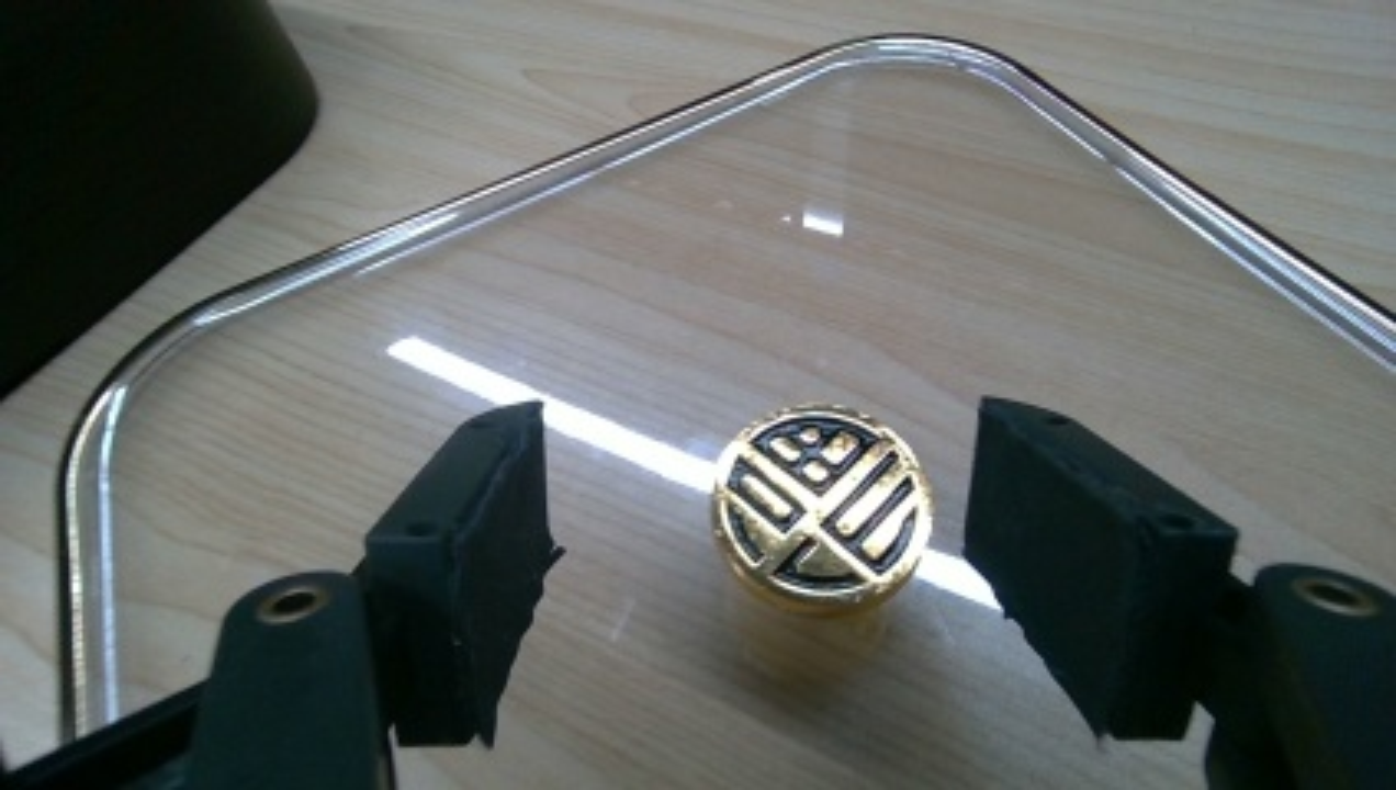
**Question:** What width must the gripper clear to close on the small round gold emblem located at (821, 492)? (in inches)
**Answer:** roughly 1.2 in

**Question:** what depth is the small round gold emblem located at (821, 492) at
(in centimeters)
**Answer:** roughly 10.9 cm

